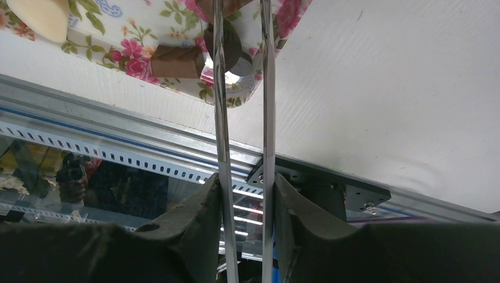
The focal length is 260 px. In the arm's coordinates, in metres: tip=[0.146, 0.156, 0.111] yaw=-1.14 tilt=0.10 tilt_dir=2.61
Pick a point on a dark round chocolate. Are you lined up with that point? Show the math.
Dark round chocolate: pixel (232, 48)
Spot straight below the gripper: (256, 86)
Offset right in the picture ≈ -0.016 m
Offset up in the picture ≈ 0.034 m
Picture right, in the arm's axes = (cos(yaw), sin(yaw)) = (cos(-1.14), sin(-1.14)) = (0.418, -0.909)
Picture up, in the arm's axes = (-sin(yaw), cos(yaw)) = (0.909, 0.418)
Move = offset right × picture right + offset up × picture up = -0.016 × (0.418, -0.909) + 0.034 × (0.909, 0.418) = (0.024, 0.029) m
Goal = tip + move = (0.146, 0.156) + (0.024, 0.029) = (0.170, 0.185) m
Length of the move = √(0.024² + 0.029²) = 0.038 m
Lined up (within 0.02 m)? 0.038 ≥ 0.02, so no
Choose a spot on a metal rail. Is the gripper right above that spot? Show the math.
Metal rail: pixel (118, 127)
Spot straight below the gripper: (256, 86)
Offset right in the picture ≈ -0.160 m
Offset up in the picture ≈ -0.092 m
Picture right, in the arm's axes = (cos(yaw), sin(yaw)) = (cos(-1.14), sin(-1.14)) = (0.418, -0.909)
Picture up, in the arm's axes = (-sin(yaw), cos(yaw)) = (0.909, 0.418)
Move = offset right × picture right + offset up × picture up = -0.160 × (0.418, -0.909) + (-0.092) × (0.909, 0.418) = (-0.151, 0.107) m
Goal = tip + move = (0.146, 0.156) + (-0.151, 0.107) = (-0.005, 0.263) m
Length of the move = √((-0.151)² + 0.107²) = 0.185 m
Lined up (within 0.02 m)? 0.185 ≥ 0.02, so no
